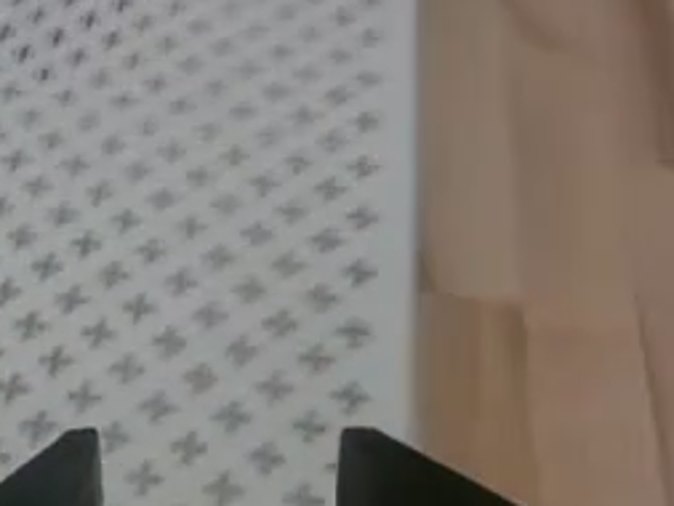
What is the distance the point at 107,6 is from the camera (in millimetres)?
245

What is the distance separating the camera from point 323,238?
20.5cm

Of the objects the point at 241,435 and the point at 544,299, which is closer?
the point at 241,435

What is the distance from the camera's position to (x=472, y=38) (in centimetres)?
46.5

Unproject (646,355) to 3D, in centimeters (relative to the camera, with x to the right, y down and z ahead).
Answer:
(11.6, 4.1, 36.4)

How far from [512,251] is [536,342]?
4.4 cm

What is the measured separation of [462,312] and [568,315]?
0.04 meters

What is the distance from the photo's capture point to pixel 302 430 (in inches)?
6.92

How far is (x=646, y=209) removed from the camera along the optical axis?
16.11 inches

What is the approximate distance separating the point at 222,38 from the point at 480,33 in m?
0.25

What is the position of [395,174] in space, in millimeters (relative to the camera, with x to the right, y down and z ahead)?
(13, -19, 219)

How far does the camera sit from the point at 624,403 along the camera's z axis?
35.1cm

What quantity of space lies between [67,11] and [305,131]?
0.266ft

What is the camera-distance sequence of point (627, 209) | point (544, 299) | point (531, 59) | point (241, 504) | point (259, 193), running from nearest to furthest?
point (241, 504) < point (259, 193) < point (544, 299) < point (627, 209) < point (531, 59)

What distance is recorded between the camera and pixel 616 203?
410mm

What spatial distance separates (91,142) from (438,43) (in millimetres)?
279

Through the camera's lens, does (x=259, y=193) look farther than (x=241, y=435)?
Yes

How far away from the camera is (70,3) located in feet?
0.80

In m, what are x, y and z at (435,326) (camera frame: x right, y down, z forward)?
(0.037, 0.030, 0.361)

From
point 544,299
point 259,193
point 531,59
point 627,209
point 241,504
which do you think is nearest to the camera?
point 241,504

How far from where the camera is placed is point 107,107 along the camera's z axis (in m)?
0.22

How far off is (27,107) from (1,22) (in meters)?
0.04

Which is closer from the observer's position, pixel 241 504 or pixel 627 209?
pixel 241 504
